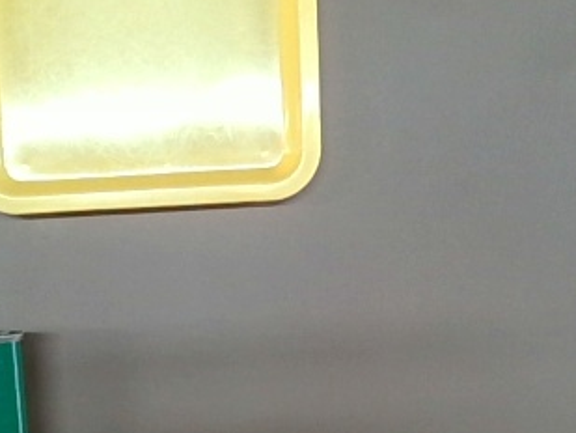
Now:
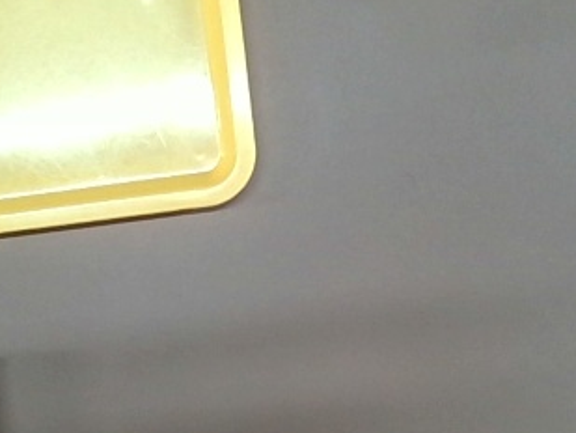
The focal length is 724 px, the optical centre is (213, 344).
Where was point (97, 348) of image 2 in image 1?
[150, 329]
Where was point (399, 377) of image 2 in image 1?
[438, 379]
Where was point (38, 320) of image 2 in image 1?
[95, 298]
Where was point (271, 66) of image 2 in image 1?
[339, 70]
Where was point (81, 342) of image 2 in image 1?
[134, 323]
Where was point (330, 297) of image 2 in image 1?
[378, 297]
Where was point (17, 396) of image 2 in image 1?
[68, 371]
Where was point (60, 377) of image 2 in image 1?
[112, 356]
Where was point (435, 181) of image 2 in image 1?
[486, 193]
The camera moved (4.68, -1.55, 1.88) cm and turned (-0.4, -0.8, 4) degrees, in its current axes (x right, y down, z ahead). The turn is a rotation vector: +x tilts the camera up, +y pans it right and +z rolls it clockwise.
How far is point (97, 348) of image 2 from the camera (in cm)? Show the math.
In image 1: (150, 329)
Lens distortion: small
Without the rotation = (150, 329) rotated by (0.4, 0.8, -4) degrees = (159, 328)
Parallax in x = 159 - 97 = 62 px
Pixels from centre = 159 - 213 = -54 px
Depth = (focal length * move right - pixels from centre * move ahead) / parallax = (724 * 4.68 - (-54) * 1.88) / 62 = (3388.32 - (-101.52)) / 62 = 3489.84 / 62 = 56.3 cm
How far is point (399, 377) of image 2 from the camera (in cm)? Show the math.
In image 1: (438, 379)
Lens distortion: small
Without the rotation = (438, 379) rotated by (0.4, 0.8, -4) degrees = (451, 358)
Parallax in x = 451 - 399 = 52 px
Pixels from centre = 451 - 213 = 238 px
Depth = (focal length * move right - pixels from centre * move ahead) / parallax = (724 * 4.68 - 238 * 1.88) / 52 = (3388.32 - 447.44) / 52 = 2940.88 / 52 = 56.6 cm
